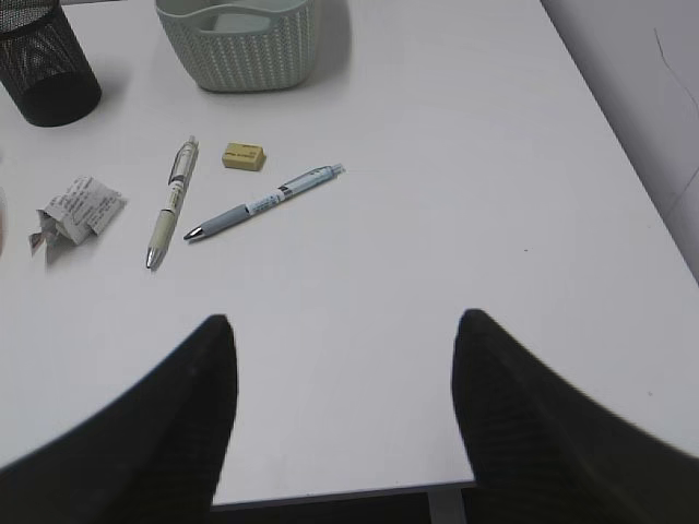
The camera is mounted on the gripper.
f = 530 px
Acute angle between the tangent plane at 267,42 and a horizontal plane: 83 degrees
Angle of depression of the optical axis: 55 degrees
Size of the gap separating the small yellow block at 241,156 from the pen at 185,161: 0.027 m
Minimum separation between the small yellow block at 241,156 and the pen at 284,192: 0.034 m
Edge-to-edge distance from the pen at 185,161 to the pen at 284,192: 0.012 m
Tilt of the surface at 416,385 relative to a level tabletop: 0 degrees
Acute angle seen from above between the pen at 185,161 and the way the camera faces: 6 degrees
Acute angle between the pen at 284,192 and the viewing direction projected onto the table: 62 degrees
